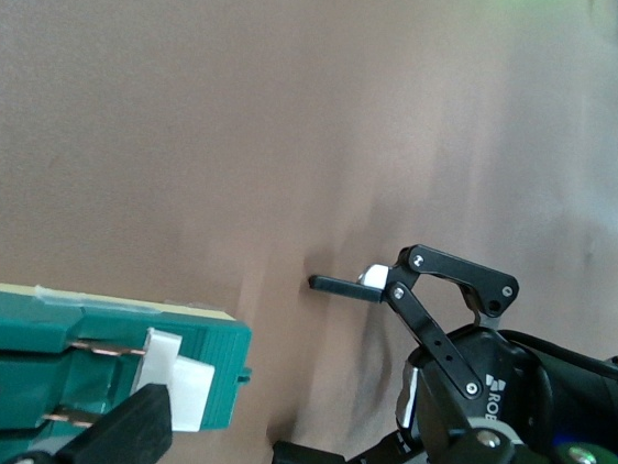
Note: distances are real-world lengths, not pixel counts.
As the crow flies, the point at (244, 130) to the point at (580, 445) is 17cm.
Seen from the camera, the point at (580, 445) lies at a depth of 10cm.
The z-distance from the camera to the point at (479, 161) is 32cm.
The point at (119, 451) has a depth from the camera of 12cm.
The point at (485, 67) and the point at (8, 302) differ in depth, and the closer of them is the point at (8, 302).
